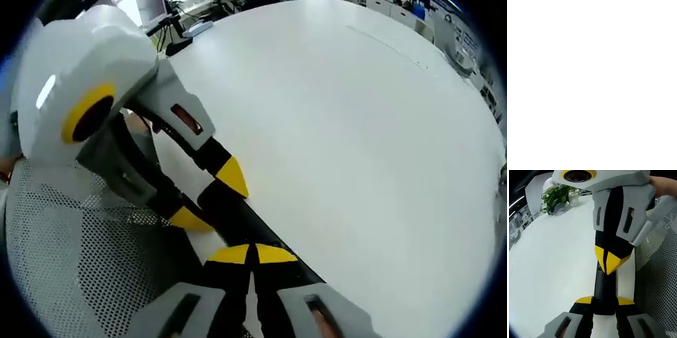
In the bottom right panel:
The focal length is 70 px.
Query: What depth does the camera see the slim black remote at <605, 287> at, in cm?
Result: 12.4 cm
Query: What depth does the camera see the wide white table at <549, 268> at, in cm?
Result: 17.8 cm
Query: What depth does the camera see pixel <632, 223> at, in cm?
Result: 6.1 cm
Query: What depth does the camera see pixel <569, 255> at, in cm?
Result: 19.3 cm
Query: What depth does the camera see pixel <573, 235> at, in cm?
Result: 24.7 cm
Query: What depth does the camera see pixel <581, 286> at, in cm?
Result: 13.9 cm
